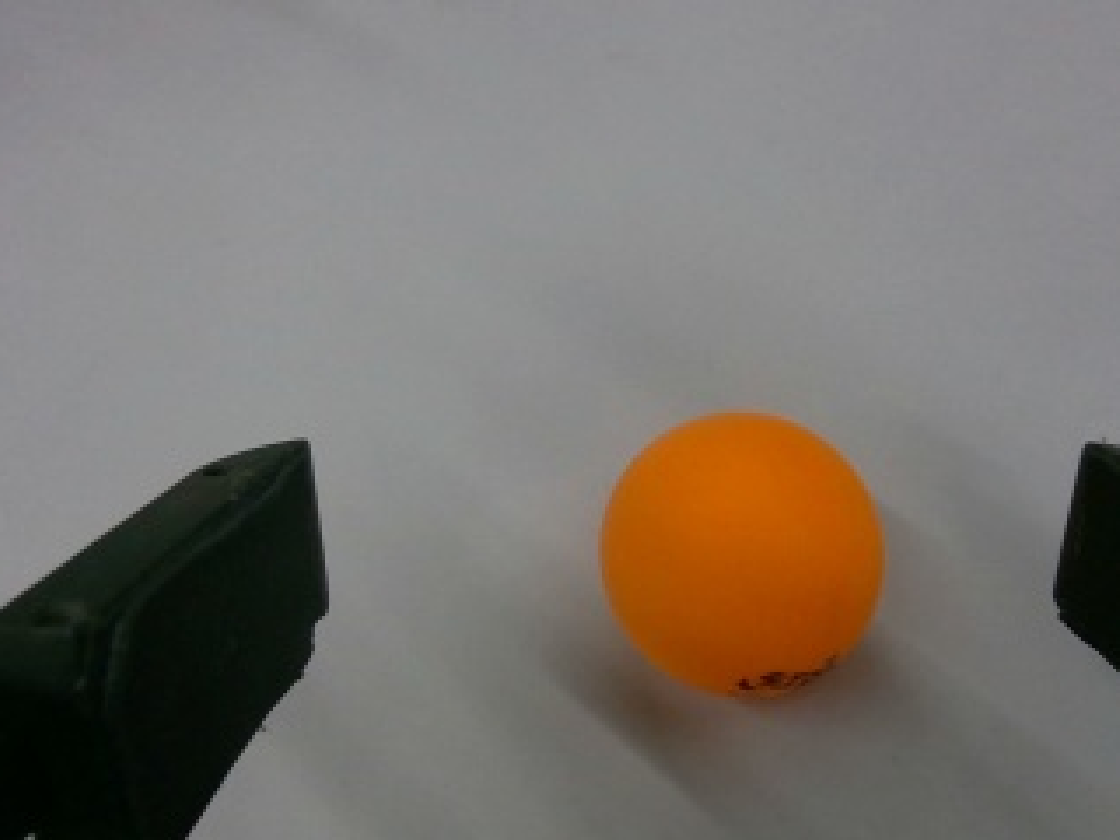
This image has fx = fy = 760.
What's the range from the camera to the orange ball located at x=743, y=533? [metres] 0.092
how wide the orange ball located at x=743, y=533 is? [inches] 1.5
